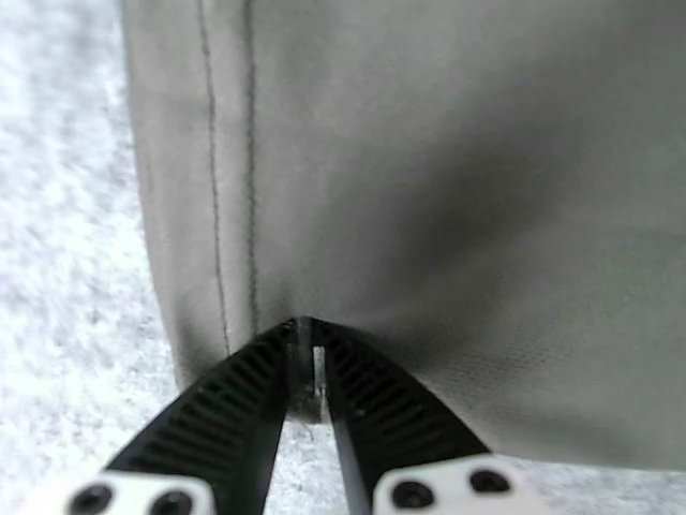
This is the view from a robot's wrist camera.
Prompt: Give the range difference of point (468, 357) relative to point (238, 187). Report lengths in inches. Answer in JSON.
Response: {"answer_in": 1.0}

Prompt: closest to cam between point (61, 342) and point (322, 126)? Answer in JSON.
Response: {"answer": "point (322, 126)"}

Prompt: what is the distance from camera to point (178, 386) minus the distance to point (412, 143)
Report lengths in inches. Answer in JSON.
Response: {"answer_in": 1.8}

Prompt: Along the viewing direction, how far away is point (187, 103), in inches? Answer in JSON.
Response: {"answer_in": 3.4}

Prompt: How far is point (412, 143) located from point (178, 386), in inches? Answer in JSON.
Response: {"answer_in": 3.7}

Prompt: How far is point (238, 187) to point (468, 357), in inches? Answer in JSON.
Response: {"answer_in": 2.7}

